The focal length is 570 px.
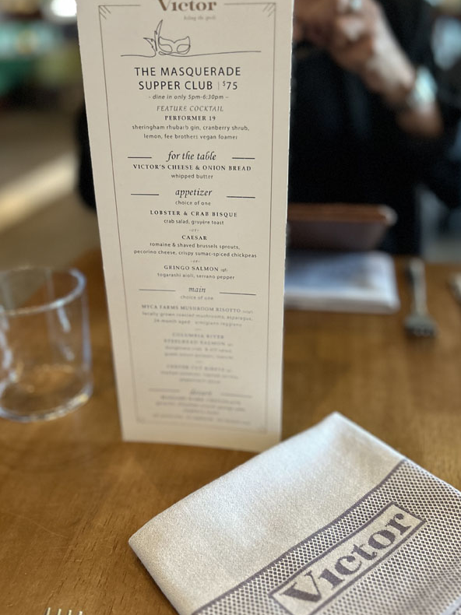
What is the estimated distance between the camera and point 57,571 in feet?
1.19

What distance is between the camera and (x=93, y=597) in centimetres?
34

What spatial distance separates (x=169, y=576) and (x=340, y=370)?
0.99ft

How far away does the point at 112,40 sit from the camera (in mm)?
372

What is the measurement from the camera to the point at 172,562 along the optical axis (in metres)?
0.34

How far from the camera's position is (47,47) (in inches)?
224

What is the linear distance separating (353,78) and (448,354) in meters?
0.74

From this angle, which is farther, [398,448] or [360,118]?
[360,118]

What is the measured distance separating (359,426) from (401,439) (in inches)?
1.4

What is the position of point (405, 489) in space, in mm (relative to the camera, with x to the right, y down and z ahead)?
(120, 124, 385)

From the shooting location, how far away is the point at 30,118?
5.25m

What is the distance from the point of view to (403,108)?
996mm

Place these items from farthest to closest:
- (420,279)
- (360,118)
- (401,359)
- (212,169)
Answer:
(360,118) > (420,279) > (401,359) > (212,169)

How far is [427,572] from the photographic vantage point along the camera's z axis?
331 millimetres

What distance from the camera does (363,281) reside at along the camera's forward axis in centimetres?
73

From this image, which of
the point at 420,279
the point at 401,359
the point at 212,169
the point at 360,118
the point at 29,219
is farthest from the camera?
the point at 29,219

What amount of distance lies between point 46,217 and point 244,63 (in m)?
2.77

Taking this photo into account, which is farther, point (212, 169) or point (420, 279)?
point (420, 279)

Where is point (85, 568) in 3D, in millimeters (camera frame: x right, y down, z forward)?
(-93, 168, 363)

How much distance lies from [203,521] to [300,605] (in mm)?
80

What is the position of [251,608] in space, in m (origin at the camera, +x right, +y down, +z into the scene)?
(0.01, 0.17, 0.31)

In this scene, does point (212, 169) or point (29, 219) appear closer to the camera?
point (212, 169)

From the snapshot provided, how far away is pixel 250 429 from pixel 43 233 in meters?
2.50
